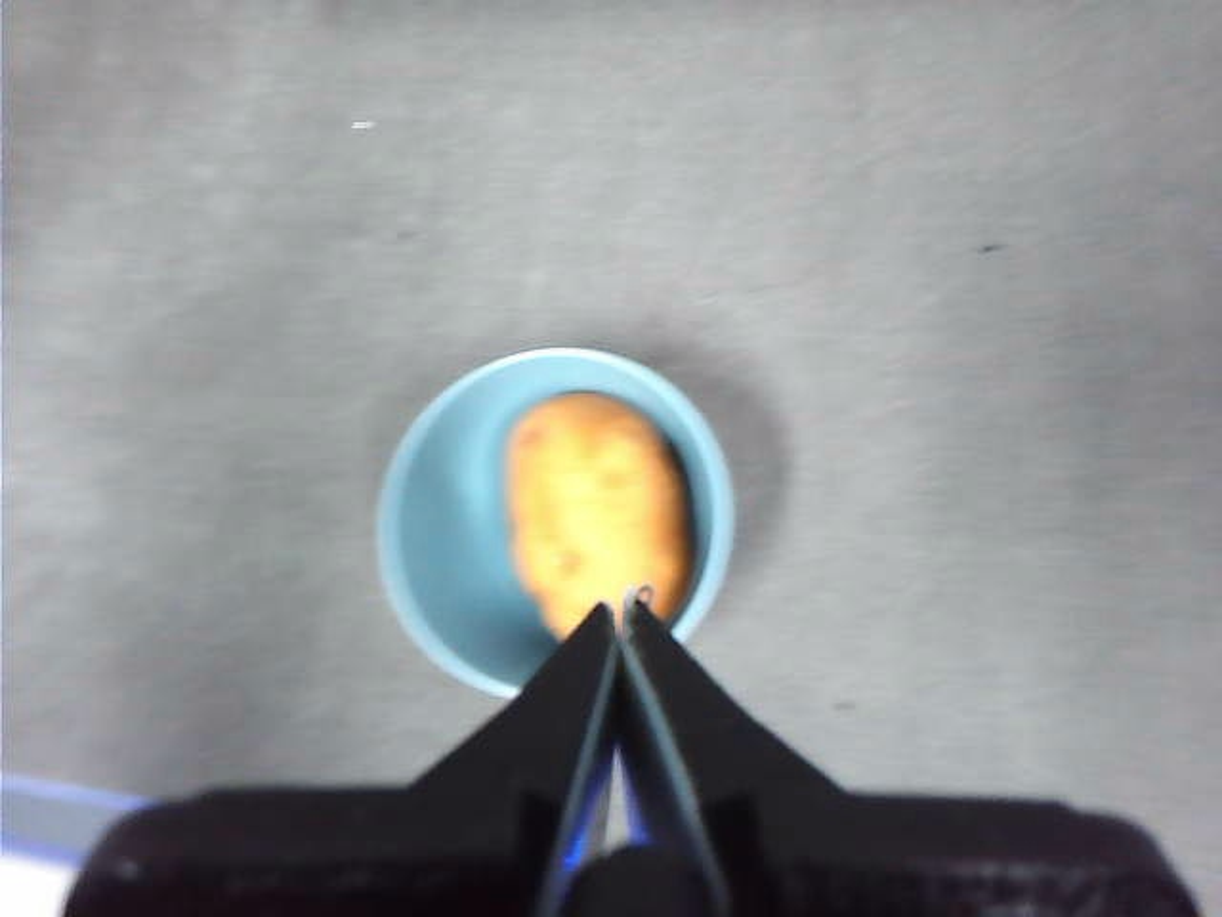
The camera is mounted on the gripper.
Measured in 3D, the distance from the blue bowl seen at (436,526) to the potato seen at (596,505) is 7.2 cm.
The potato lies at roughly 28.7 cm from the camera.
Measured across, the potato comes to 6.2 cm.
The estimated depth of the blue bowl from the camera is 32.3 cm.
